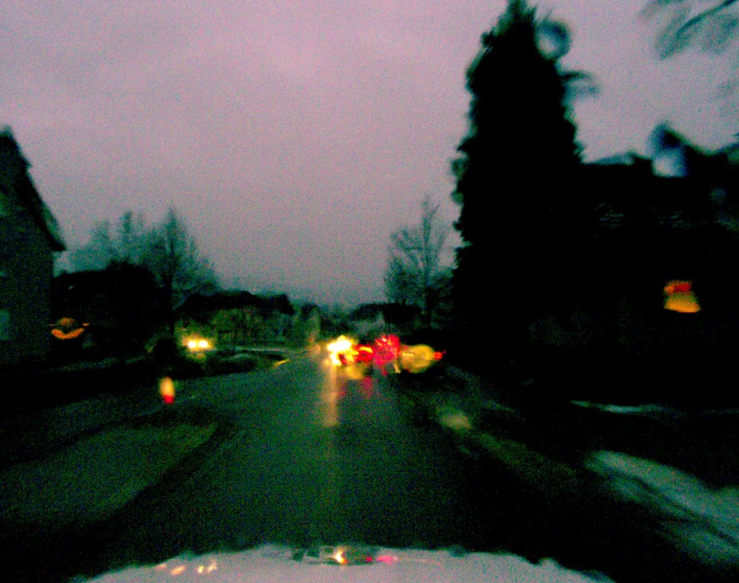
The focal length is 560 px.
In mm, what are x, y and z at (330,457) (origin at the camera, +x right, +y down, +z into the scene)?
(-497, 2111, 7106)

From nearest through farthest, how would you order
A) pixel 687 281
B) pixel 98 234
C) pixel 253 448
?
1. pixel 253 448
2. pixel 687 281
3. pixel 98 234

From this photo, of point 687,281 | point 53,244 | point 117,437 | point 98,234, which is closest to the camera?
point 117,437

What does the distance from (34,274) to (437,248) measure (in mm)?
22300

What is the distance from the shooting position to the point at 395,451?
24.4 feet

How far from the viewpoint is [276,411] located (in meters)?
11.3

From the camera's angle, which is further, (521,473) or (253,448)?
(253,448)

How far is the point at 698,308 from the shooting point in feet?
57.6

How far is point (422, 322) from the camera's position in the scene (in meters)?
18.3

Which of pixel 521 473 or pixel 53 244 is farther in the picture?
pixel 53 244

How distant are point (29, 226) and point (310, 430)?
26.3 m

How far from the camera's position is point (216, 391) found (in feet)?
32.8

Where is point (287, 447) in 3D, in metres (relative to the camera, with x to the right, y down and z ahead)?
(-1.14, 2.15, 7.62)

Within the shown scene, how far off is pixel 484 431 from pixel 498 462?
197cm

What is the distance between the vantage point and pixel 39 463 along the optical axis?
21.2 ft

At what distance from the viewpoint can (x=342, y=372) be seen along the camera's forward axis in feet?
86.8

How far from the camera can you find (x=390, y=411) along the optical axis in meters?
11.3

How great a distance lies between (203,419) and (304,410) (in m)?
2.63

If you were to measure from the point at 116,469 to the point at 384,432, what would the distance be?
167 inches

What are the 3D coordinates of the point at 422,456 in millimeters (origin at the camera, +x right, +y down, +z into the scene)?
(676, 2074, 7092)

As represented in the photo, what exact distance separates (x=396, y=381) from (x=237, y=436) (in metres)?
10.5

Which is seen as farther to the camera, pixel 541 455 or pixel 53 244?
pixel 53 244

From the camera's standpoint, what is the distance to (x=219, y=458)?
686cm
